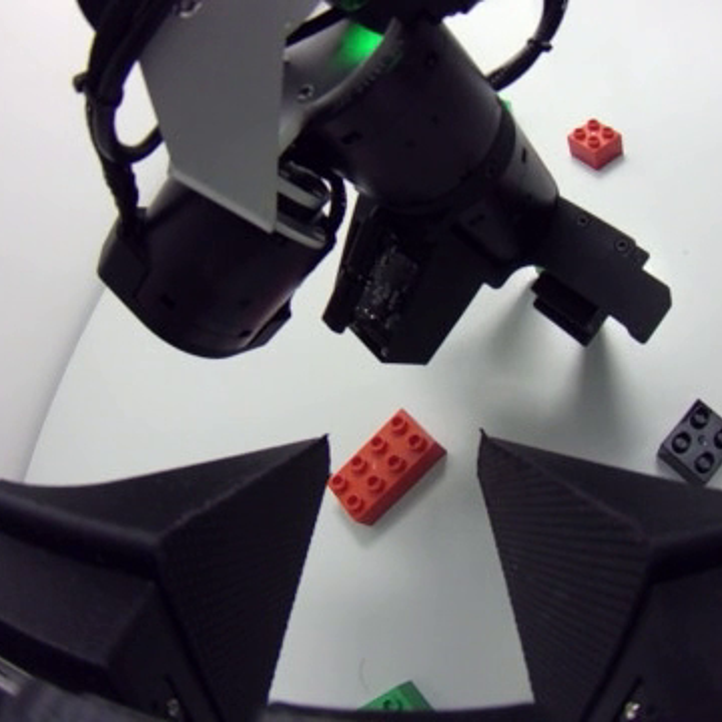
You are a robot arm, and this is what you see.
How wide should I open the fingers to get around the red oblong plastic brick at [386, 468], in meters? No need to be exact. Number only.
0.04
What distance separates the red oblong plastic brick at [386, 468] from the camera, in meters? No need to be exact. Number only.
0.24
